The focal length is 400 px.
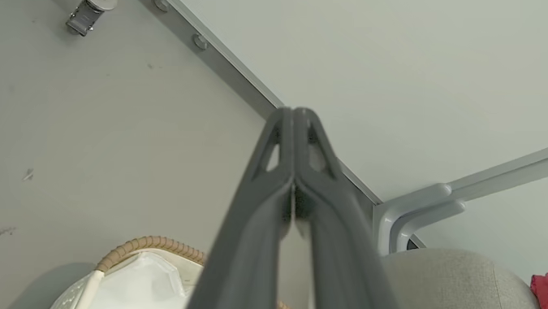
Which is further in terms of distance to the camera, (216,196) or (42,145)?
(216,196)

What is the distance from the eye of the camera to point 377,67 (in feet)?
2.373

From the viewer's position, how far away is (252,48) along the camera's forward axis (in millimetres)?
747

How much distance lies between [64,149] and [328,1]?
0.474 meters

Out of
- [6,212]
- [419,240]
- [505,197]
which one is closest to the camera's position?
[6,212]

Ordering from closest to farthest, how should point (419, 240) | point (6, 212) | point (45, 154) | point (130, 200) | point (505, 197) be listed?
1. point (6, 212)
2. point (45, 154)
3. point (130, 200)
4. point (505, 197)
5. point (419, 240)

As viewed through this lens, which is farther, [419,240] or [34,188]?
[419,240]

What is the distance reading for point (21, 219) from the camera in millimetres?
477

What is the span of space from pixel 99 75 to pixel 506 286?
0.723 meters

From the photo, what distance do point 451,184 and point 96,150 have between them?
74.0 centimetres

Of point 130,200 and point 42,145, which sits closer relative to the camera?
point 42,145

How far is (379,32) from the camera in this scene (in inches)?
26.58

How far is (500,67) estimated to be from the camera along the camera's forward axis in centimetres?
67.2

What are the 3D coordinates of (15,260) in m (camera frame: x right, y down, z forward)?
(-0.298, 0.122, 0.456)

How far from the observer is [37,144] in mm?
523

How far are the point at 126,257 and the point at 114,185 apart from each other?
21.3 centimetres

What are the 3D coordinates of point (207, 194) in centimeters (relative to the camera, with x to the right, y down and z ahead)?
(-11.6, 7.0, 70.2)

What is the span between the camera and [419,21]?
647 mm

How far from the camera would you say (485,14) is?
2.016 ft

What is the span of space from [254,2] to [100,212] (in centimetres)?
42.8

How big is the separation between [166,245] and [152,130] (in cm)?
29.1

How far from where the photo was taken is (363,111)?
79.9cm

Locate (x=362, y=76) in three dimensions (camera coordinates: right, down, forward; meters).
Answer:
(0.171, -0.151, 0.742)
